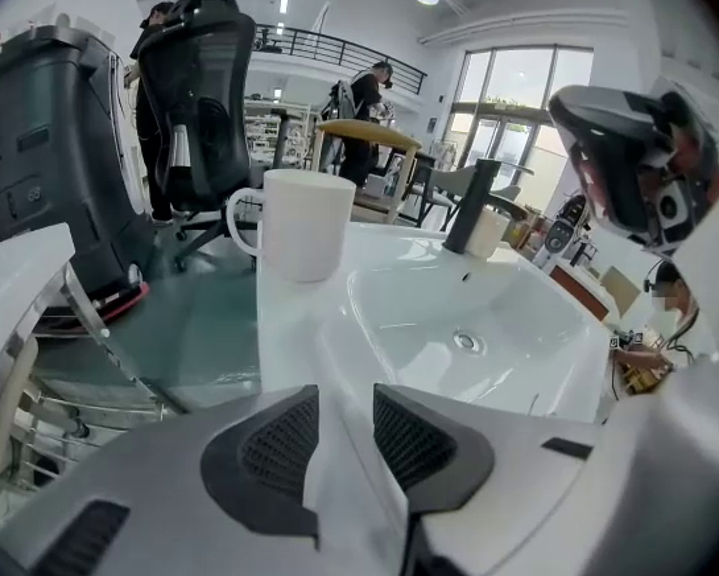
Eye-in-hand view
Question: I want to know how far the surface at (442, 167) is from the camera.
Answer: 432.0cm

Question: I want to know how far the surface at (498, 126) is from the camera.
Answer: 320.8cm

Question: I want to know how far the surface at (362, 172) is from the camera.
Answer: 182.5cm

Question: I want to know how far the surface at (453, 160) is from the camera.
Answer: 424.0cm

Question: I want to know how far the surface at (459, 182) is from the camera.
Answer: 129.6cm

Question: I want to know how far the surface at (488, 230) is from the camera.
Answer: 34.5cm

